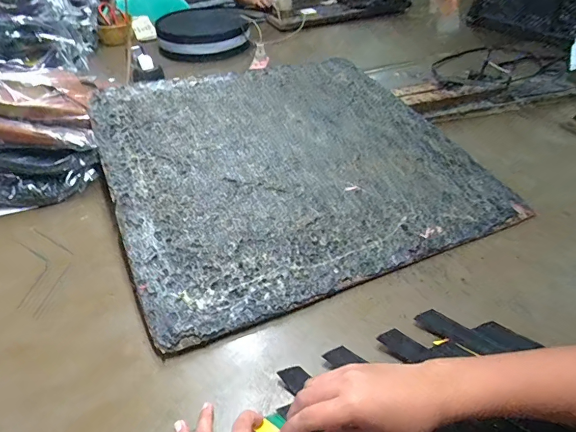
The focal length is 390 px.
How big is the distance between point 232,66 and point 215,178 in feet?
2.499

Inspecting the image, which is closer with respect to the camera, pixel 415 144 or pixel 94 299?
pixel 94 299

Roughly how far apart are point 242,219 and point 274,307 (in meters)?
0.139

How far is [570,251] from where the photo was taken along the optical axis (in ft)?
1.849

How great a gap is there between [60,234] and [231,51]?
867 mm

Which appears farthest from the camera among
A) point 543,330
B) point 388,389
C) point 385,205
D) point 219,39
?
point 219,39

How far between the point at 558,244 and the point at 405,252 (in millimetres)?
208

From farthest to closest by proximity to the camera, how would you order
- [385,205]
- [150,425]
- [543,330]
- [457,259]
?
[385,205] > [457,259] > [543,330] > [150,425]

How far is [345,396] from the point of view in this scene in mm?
326

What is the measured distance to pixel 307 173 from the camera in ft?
2.068

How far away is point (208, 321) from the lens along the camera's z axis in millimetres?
455

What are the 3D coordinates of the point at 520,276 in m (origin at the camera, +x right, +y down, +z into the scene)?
(0.297, 0.079, 0.540)

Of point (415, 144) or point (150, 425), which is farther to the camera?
point (415, 144)

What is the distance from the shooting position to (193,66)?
125.4 cm

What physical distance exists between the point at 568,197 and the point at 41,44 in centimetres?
100.2

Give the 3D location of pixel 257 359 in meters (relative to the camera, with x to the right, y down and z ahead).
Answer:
(-0.035, 0.161, 0.439)

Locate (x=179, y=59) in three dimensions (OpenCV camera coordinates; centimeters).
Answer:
(-35.6, -50.9, 125.4)

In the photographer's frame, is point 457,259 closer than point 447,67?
Yes

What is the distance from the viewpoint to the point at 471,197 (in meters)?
0.630

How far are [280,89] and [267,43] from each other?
100.2cm

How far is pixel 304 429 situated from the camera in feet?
1.064

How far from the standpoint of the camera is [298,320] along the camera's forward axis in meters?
0.475

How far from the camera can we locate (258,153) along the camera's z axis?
65.5 centimetres
